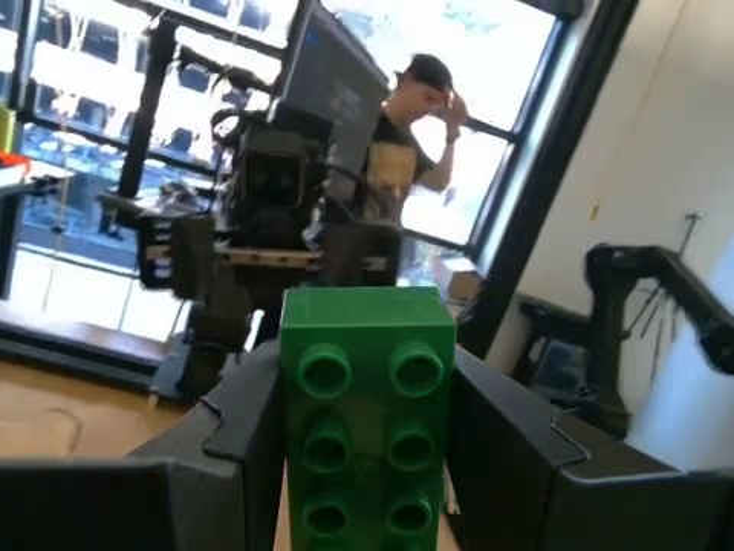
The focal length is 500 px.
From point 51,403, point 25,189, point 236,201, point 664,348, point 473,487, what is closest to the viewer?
point 473,487

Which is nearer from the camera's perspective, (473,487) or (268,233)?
(473,487)

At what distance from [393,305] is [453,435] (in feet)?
0.09

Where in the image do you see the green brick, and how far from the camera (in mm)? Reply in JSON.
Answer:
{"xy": [367, 414], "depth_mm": 93}

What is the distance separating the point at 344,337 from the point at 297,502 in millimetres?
35

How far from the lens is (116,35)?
9.662 ft

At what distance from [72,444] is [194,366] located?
0.576 ft

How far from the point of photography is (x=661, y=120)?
3093mm

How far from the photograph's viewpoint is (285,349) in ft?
0.29

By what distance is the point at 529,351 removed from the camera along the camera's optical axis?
11.819 ft

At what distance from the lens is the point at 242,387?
0.258 feet

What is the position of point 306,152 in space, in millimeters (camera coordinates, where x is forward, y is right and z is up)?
(365, -46, 91)

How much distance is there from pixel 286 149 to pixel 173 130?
3.00 meters

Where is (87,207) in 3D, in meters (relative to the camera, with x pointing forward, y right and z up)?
(3.075, -1.827, 0.446)

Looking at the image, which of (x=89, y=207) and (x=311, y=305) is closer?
(x=311, y=305)

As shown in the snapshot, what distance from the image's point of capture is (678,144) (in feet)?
10.37

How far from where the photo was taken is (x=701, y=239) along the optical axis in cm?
339.1

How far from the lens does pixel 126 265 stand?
3.17 m
